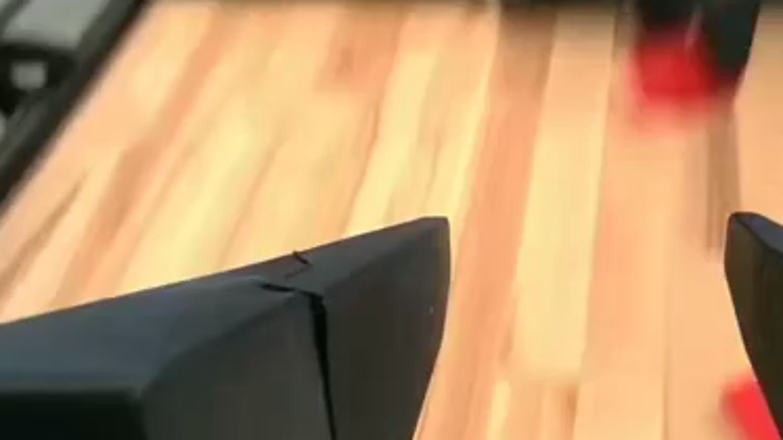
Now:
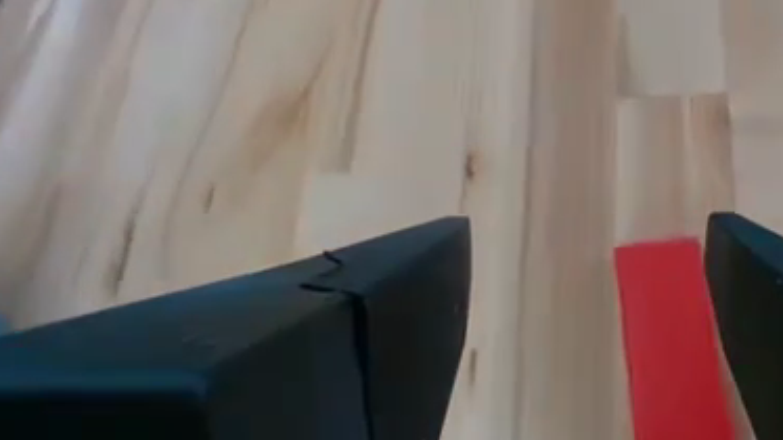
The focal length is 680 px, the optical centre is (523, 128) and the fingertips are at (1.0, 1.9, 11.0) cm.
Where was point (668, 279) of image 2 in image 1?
out of view
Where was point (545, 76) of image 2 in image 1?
[449, 340]
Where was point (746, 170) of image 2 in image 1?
out of view
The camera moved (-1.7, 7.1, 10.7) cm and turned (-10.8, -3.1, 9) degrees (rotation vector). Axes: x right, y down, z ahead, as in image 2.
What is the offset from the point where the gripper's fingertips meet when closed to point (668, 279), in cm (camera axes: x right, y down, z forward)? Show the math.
Match in image 1: out of view, so can't triangulate
Depth ≈ 22.7 cm
Right of the camera = (x - centre x) × depth / focal length = (668 - 523) × 22.7 / 680 = 4.8 cm
Down from the camera = (y - centre y) × depth / focal length = (279 - 128) × 22.7 / 680 = 5.0 cm
Offset = (right, down, depth) - fingertips = (4.8, 5.0, 22.7) - (1.0, 1.9, 11.0) = (3.8, 3.1, 11.7) cm
Between the fingers? no
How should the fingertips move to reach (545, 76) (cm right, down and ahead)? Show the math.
Match in image 1: (449, 340)
Lens distortion: small
With the camera's turn undone = (449, 340) rotated by (10.8, 3.1, -9) degrees = (511, 211)
Shift in y = 211 - 76 = 135 px
Pixels from centre = 211 - 128 = 83 px
Depth = (focal length × move down - pixels from centre × move ahead) / shift = (680 × 7.1 - 83 × 10.7) / 135 = (4828 - 888.1) / 135 = 3939.9 / 135 = 29.2 cm
Right of the camera = (x - centre x) × depth / focal length = (545 - 523) × 29.2 / 680 = 0.9 cm
Down from the camera = (y - centre y) × depth / focal length = (76 - 128) × 29.2 / 680 = -2.2 cm
Offset = (right, down, depth) - fingertips = (0.9, -2.2, 29.2) - (1.0, 1.9, 11.0) = (-0.1, -4.1, 18.2) cm
Between the fingers? no
